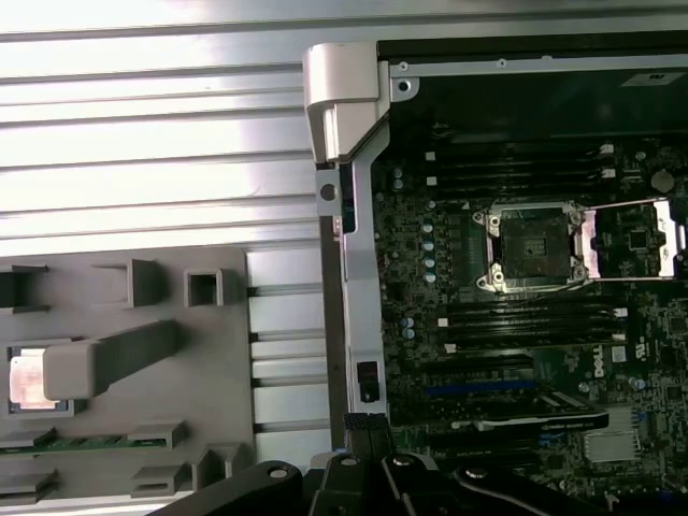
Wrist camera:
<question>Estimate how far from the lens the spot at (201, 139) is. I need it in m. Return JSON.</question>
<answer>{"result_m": 0.378}</answer>
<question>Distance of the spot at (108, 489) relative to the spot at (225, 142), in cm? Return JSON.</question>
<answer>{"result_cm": 31.7}</answer>
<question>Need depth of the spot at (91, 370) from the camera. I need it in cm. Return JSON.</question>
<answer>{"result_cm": 22.9}</answer>
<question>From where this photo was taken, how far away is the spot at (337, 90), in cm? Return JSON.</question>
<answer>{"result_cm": 21.0}</answer>
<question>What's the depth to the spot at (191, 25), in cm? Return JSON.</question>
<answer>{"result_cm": 38.3}</answer>
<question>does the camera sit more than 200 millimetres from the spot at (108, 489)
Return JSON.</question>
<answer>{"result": true}</answer>
